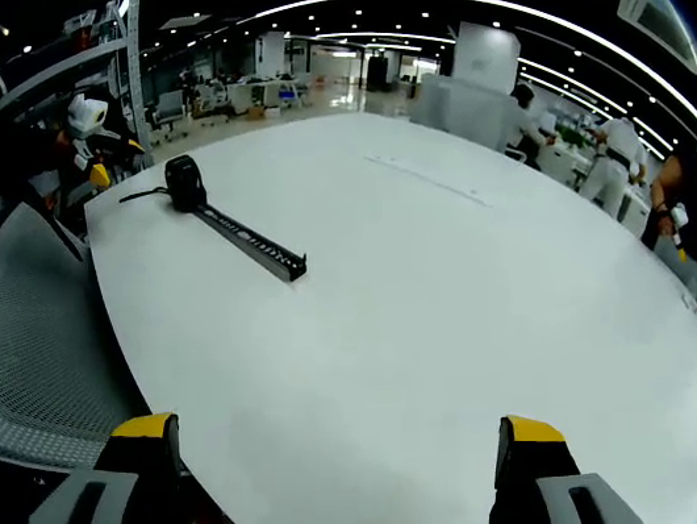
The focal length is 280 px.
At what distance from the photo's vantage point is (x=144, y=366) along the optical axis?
0.189 m

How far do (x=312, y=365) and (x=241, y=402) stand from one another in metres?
0.066

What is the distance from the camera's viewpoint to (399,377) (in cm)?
21.2

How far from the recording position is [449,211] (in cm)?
42.0

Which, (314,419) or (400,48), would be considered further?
(400,48)

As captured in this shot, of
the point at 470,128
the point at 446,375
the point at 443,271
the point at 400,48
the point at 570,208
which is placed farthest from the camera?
the point at 400,48

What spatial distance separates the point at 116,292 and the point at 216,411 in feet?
0.683

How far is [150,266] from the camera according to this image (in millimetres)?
284

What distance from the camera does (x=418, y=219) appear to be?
0.392 meters

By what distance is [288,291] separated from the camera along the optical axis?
27.3 cm

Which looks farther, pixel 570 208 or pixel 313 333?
pixel 570 208

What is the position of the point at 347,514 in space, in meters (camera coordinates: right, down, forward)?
(0.001, 0.163, 0.127)

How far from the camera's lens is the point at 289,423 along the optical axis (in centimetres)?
17.6

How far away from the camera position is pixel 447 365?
0.222m

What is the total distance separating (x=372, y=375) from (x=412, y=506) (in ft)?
0.364

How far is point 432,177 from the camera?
1.685 feet

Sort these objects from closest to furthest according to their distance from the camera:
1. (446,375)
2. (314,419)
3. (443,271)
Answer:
(314,419)
(446,375)
(443,271)

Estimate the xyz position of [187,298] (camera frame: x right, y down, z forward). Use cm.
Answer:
(-16.8, 3.6, 25.5)

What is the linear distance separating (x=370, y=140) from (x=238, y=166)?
33.2 centimetres

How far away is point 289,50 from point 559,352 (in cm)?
606.7

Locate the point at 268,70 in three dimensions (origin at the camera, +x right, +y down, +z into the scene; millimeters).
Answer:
(-1506, -3776, 4363)

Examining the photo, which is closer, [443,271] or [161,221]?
[443,271]

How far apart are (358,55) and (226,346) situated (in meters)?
6.402
